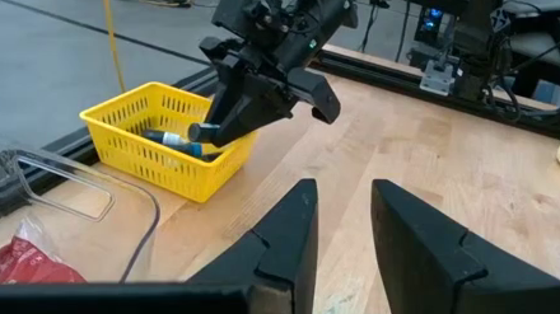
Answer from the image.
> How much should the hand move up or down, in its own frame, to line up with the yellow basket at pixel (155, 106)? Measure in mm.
93 mm down
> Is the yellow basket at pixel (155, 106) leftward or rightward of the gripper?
left
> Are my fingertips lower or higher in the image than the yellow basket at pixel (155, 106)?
lower
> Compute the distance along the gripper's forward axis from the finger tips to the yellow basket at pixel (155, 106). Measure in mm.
366 mm
